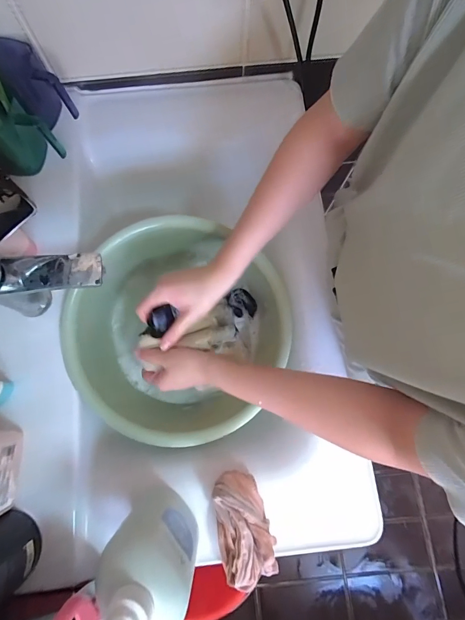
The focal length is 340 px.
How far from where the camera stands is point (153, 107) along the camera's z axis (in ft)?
1.815

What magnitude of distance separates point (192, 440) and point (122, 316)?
24.4 centimetres

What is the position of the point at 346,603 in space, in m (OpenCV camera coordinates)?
(0.392, 1.015, 1.231)

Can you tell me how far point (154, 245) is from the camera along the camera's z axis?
0.500 metres

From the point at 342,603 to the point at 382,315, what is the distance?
1.389m

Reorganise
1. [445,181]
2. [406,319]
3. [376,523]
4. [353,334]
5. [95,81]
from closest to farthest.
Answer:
1. [445,181]
2. [406,319]
3. [353,334]
4. [376,523]
5. [95,81]

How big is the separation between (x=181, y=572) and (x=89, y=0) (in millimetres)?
674

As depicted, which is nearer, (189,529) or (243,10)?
(189,529)

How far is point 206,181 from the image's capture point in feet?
1.974

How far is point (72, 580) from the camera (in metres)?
0.419

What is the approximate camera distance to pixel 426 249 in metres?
0.239

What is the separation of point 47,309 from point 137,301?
157mm

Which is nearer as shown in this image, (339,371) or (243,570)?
(243,570)

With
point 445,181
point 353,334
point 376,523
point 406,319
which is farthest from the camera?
point 376,523

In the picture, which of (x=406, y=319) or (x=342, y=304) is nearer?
(x=406, y=319)

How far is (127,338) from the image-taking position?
58.1 cm

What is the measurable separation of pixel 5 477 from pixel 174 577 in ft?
0.745

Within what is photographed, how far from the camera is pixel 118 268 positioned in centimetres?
50.9

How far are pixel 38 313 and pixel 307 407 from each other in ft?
1.229

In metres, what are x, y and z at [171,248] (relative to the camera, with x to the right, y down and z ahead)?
(-0.098, -0.101, 0.535)

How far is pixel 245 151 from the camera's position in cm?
58.2

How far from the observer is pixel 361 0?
0.455 m

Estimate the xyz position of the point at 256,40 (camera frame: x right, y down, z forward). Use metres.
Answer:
(0.036, -0.414, 0.500)
